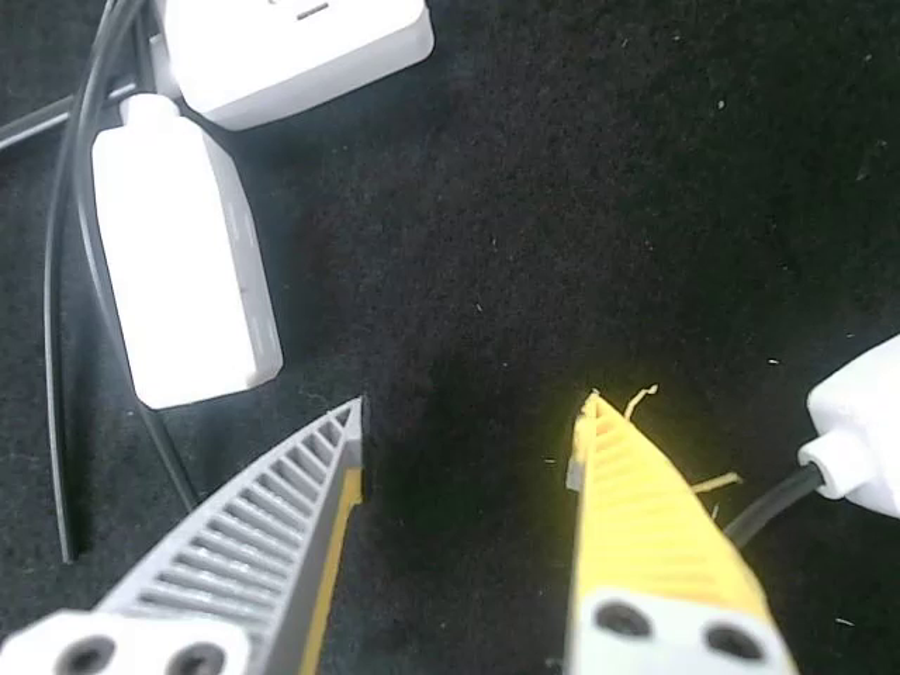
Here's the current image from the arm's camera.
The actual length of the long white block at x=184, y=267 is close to 5.8 cm.
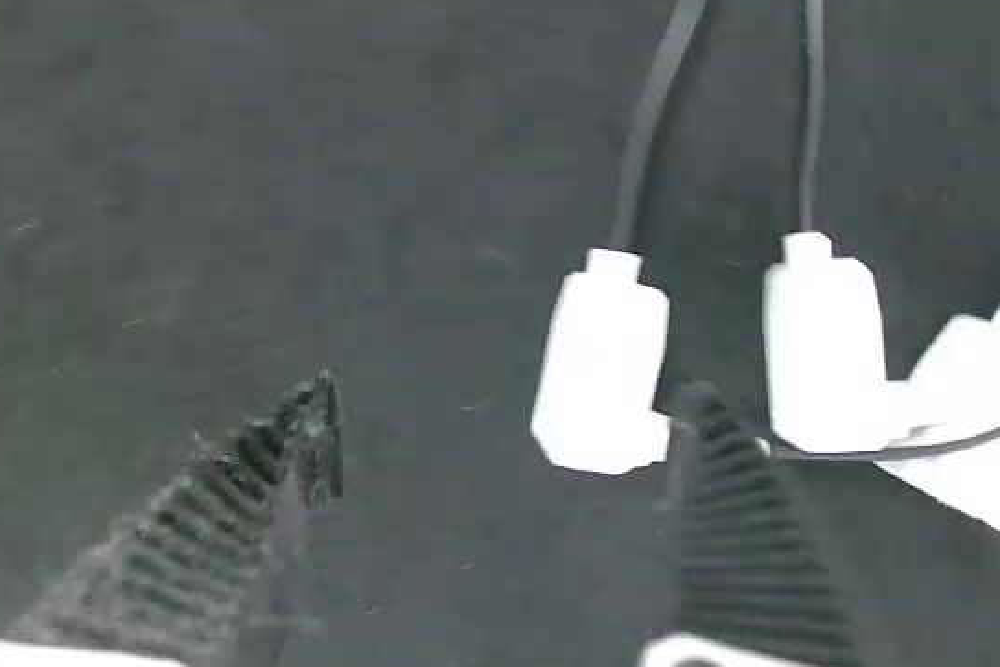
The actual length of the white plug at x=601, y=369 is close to 6.0 cm.
